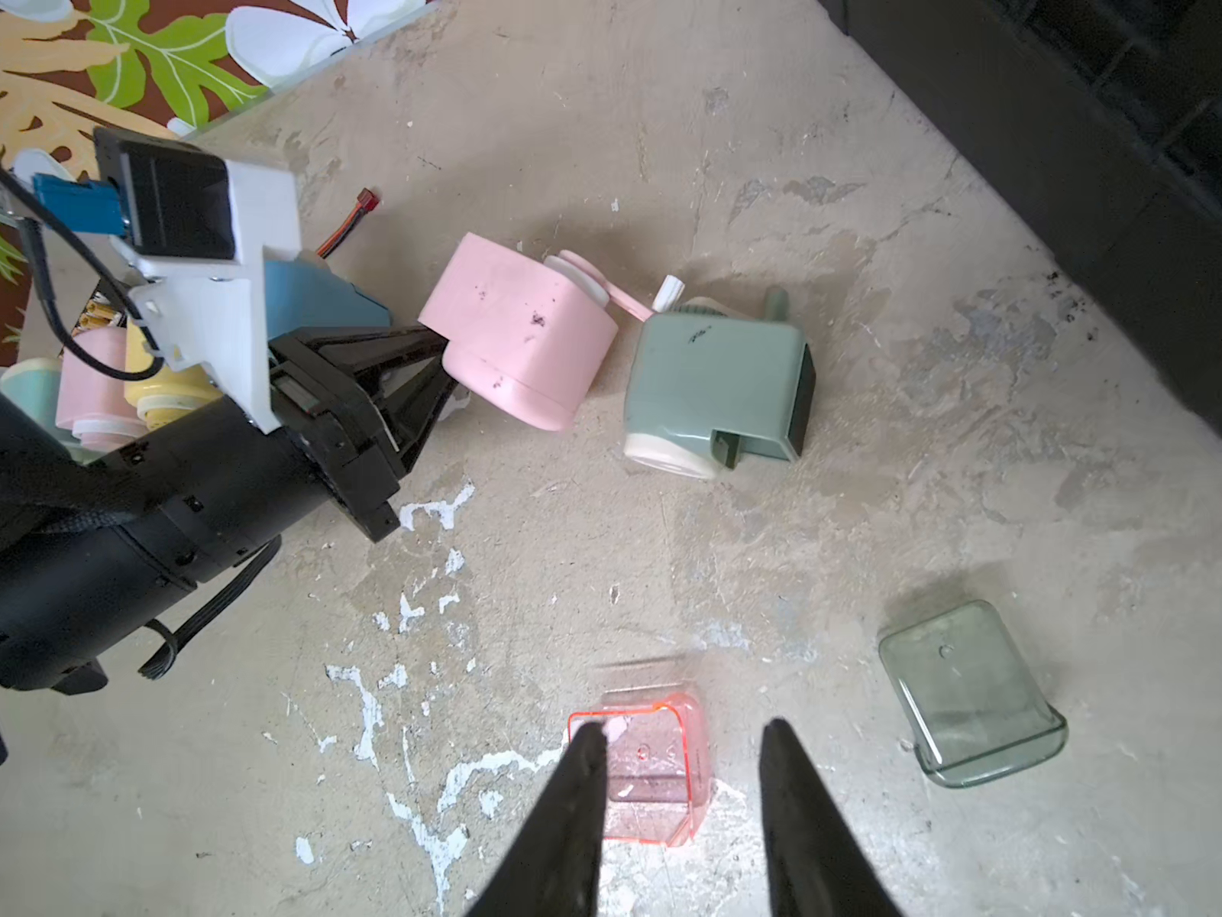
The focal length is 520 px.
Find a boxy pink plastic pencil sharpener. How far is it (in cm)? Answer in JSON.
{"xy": [521, 335], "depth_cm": 24.6}
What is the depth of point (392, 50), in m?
0.433
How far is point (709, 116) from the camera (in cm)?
31.9
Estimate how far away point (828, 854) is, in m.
0.065
